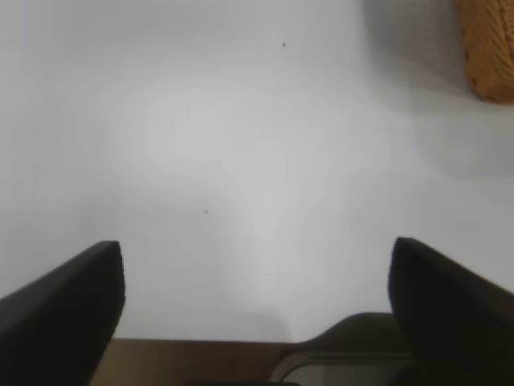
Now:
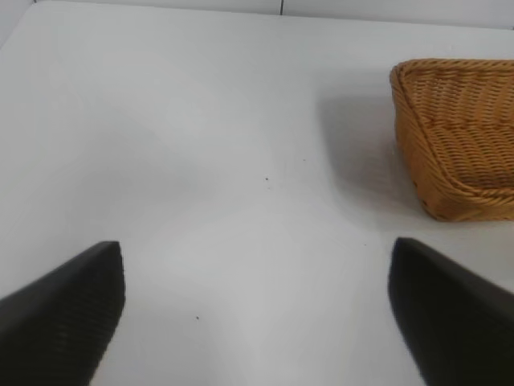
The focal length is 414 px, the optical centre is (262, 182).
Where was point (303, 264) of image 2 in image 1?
[320, 152]
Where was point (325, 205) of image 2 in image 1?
[353, 79]
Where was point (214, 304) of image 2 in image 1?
[222, 195]
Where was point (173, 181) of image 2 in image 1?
[171, 43]
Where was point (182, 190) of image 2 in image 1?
[182, 55]
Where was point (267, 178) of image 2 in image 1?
[284, 42]
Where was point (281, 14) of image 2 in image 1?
out of view
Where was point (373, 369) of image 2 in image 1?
[385, 266]
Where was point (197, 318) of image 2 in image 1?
[203, 209]
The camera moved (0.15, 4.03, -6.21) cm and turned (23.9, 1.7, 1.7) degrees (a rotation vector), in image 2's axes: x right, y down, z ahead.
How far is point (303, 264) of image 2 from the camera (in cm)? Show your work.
Same point in image 1: (320, 152)
Lens distortion: small
Corrected for the turn = (320, 152) rotated by (-23.9, -1.7, -1.7) degrees = (312, 329)
Parallax in y = 329 - 264 = 65 px
Pixels from centre = 329 - 182 = 147 px
Depth = (focal length * move down - pixels from centre * move ahead) / parallax = (414 * 4.03 - 147 * (-6.21)) / 65 = (1668.42 - (-912.87)) / 65 = 2581.29 / 65 = 39.7 cm
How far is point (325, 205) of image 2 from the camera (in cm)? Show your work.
Same point in image 1: (353, 79)
Lens distortion: small
Corrected for the turn = (353, 79) rotated by (-23.9, -1.7, -1.7) degrees = (338, 252)
Parallax in y = 252 - 205 = 47 px
Pixels from centre = 252 - 182 = 70 px
Depth = (focal length * move down - pixels from centre * move ahead) / parallax = (414 * 4.03 - 70 * (-6.21)) / 47 = (1668.42 - (-434.7)) / 47 = 2103.12 / 47 = 44.7 cm
